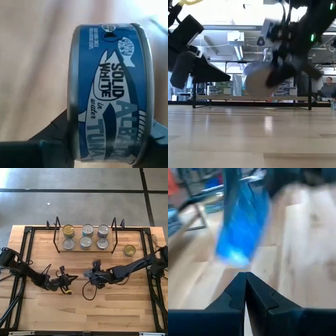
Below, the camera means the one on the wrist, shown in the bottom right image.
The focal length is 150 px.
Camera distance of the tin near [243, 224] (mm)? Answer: approximately 148 mm
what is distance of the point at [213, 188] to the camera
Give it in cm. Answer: approximately 66.4 cm
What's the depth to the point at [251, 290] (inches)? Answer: approximately 3.2 in
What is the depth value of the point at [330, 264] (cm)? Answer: approximately 20.0 cm
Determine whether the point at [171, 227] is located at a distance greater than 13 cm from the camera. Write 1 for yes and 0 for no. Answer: 1
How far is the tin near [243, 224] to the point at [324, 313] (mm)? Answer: approximately 121 mm
